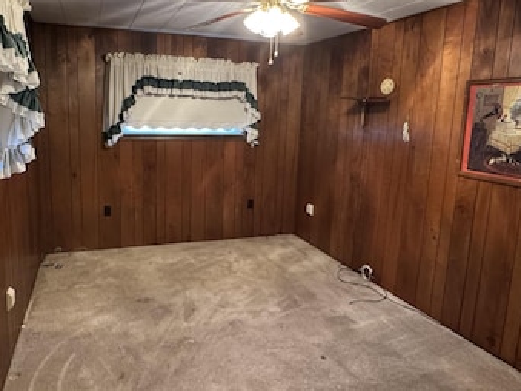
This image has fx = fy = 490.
length (the floral curtain valance at [188, 91]) (m): 1.3
the floral curtain valance at [188, 91] or the ceiling fan at [285, 2] in front: ceiling fan
measured distance the ceiling fan at [285, 2] to the floral curtain valance at [188, 91] (m): 1.9
